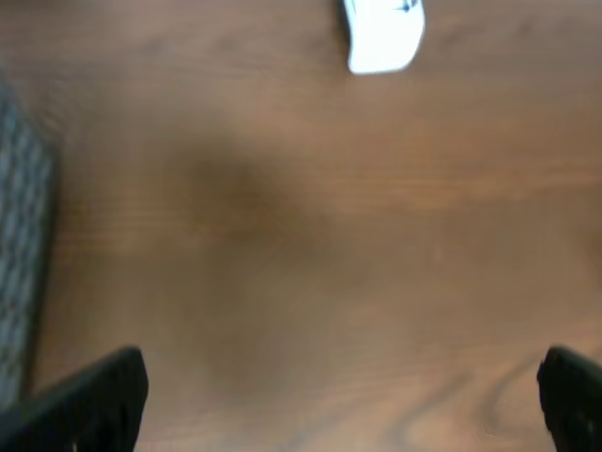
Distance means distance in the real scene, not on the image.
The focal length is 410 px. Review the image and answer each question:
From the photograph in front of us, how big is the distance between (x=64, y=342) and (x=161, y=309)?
0.267ft

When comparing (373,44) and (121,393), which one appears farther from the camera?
(373,44)

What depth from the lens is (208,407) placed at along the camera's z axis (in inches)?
14.14

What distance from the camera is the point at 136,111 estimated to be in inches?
18.41

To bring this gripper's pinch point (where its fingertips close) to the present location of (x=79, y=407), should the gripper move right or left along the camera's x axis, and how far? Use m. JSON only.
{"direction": "left", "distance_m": 0.048}

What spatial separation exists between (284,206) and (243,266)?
78 millimetres

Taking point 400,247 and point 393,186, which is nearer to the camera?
point 400,247

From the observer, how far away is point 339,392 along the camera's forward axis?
0.372 metres

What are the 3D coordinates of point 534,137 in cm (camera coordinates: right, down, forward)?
(30.9, -11.7, 51.0)

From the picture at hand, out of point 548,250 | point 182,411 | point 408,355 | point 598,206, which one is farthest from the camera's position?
point 598,206

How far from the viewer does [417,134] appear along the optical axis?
1.613 feet

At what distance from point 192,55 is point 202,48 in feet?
0.057

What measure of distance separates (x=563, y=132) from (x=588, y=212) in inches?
4.69

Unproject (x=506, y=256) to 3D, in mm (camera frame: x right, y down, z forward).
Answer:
(232, 35, 440)

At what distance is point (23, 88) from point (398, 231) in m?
0.434

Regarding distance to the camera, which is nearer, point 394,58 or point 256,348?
point 256,348

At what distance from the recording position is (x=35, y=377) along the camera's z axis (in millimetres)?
358

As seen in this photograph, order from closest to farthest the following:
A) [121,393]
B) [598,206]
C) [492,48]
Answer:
[121,393] → [598,206] → [492,48]

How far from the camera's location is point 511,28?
0.587 m

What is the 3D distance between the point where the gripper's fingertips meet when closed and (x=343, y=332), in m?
0.308

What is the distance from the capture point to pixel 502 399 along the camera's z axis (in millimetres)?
380

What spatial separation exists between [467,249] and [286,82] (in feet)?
0.962

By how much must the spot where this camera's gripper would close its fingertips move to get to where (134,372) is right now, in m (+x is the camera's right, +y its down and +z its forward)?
(-0.046, 0.000, 0.001)

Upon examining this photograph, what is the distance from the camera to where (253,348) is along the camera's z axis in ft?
1.251

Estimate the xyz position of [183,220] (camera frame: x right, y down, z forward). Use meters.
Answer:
(-0.117, -0.006, 0.423)

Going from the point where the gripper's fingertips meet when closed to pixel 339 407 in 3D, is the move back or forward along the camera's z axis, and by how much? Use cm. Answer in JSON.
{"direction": "forward", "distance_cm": 27.2}

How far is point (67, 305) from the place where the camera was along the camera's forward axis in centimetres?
38.2
